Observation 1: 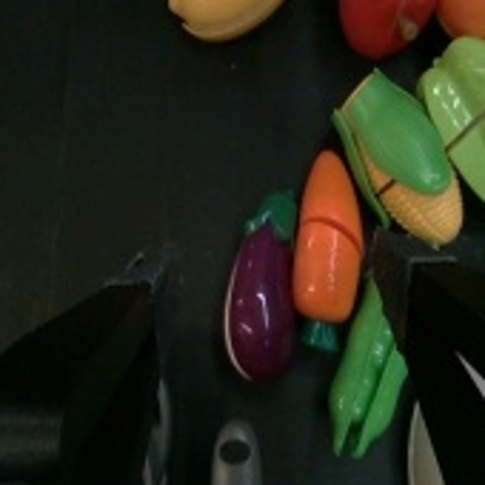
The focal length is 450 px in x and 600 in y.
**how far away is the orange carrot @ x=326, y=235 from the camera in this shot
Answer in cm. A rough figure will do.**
23 cm.

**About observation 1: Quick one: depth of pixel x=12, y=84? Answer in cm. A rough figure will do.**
29 cm.

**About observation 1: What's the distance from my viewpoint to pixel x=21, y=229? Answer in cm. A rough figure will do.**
28 cm.

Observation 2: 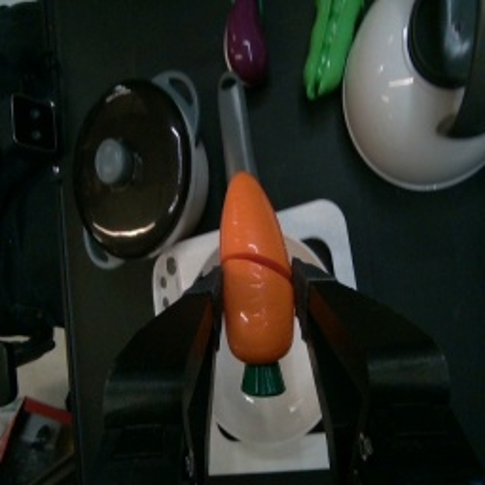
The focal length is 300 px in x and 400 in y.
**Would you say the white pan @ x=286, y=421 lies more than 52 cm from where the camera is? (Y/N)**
N.

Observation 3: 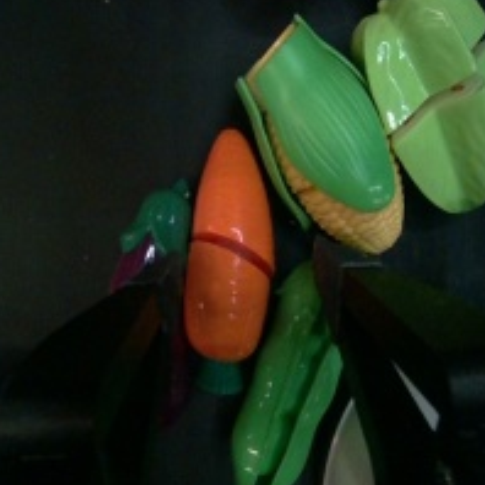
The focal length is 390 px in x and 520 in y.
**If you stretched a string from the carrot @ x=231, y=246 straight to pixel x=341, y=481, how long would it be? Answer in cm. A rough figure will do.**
9 cm.

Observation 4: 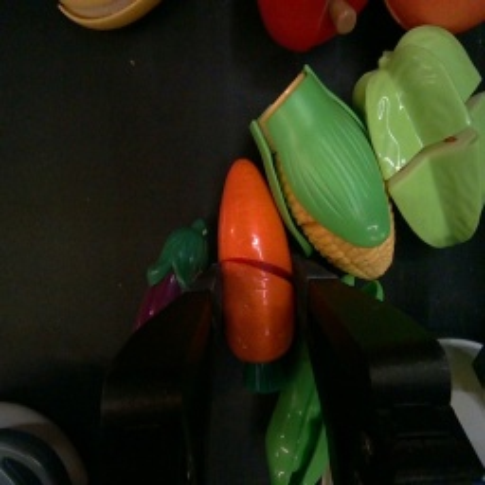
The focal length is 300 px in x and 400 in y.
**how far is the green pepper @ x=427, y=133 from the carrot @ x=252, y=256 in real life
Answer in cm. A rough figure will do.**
8 cm.

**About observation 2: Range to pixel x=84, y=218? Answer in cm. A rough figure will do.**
25 cm.

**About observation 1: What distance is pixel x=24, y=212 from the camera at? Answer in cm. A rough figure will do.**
28 cm.

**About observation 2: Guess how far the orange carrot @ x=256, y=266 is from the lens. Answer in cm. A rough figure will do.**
13 cm.

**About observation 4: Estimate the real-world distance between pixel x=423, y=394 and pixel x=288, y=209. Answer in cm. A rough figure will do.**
8 cm.

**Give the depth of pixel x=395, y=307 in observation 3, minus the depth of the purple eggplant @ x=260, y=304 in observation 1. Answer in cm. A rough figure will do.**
-13 cm.

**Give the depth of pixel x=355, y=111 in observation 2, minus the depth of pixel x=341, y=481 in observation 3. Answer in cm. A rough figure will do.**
6 cm.

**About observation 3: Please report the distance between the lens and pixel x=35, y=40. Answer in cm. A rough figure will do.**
17 cm.

